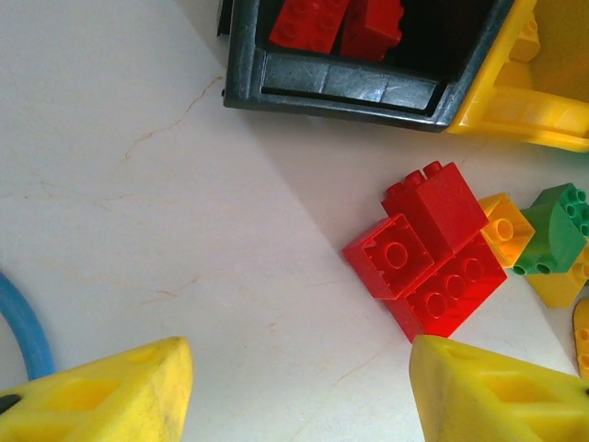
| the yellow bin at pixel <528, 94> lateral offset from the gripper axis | right: 12.6 cm |
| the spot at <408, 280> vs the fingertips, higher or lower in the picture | higher |
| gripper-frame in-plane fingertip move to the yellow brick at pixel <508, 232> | right: 12.2 cm; down: 2.5 cm |
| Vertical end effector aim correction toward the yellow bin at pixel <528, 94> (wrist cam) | up |
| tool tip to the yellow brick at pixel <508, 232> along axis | 11.7 cm |
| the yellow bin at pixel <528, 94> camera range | 19.6 cm |
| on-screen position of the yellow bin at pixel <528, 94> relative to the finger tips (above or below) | above |
